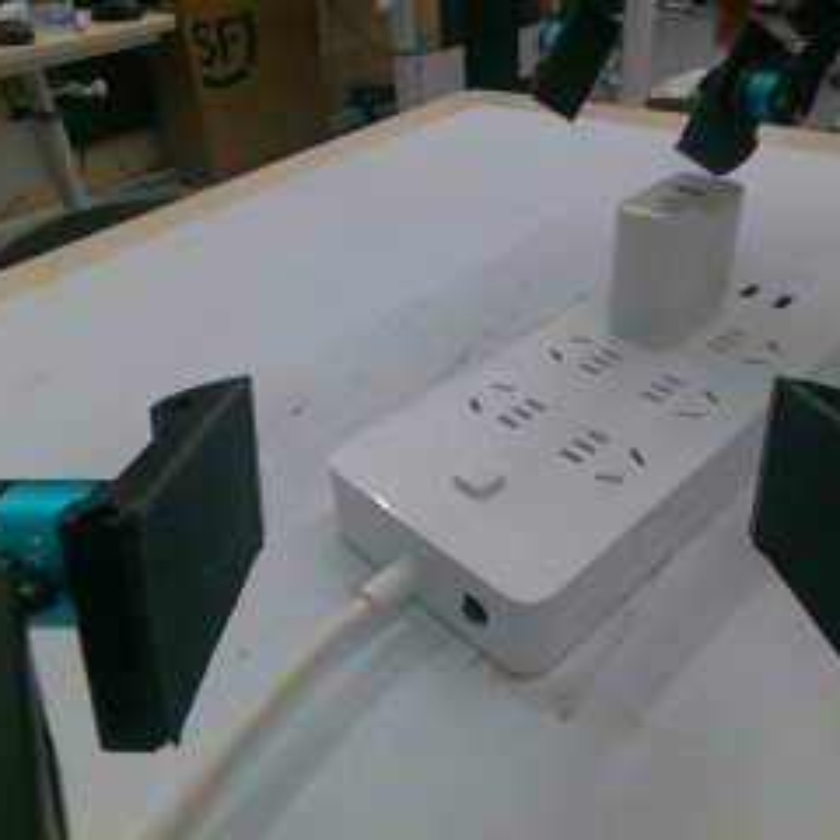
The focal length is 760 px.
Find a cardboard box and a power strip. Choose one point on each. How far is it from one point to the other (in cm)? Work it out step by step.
Cardboard box: pixel (236, 61), depth ≈ 241.2 cm
Power strip: pixel (540, 481), depth ≈ 22.1 cm
Difference in the image plane ≈ 134.9 cm
Depth difference = 241.2 - 22.1 = 219.1 cm
Distance = √(difference in the image plane² + depth difference²) = √(134.9² + 219.1²) = 257.3 cm
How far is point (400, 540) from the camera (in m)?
0.215
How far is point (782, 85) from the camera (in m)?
0.221
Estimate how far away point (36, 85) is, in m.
1.627
